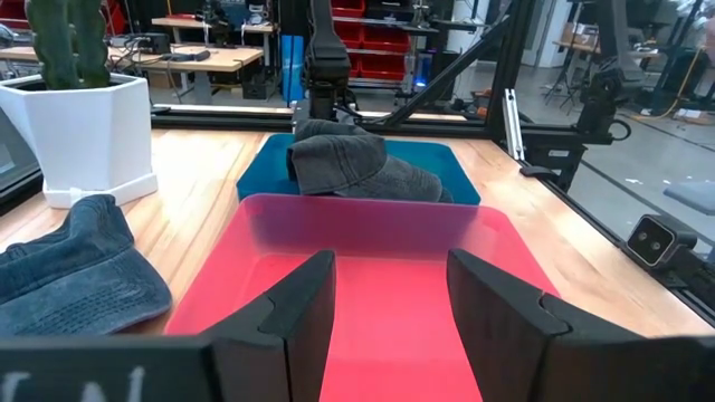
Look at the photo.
Operator: Lateral offset direction of the denim hat at (83,286) relative to the TCP: left or right?
Robot: Left
Operator: Fingertips: closer than 20 centimeters to the grey hat at (341,165)? (yes/no)
Robot: No
Operator: tell me up or down in the wrist image to point at the denim hat at (83,286)
Robot: Down
Operator: How far does the camera sit from the denim hat at (83,286)? (Unit: cm)
Robot: ~27.1 centimeters
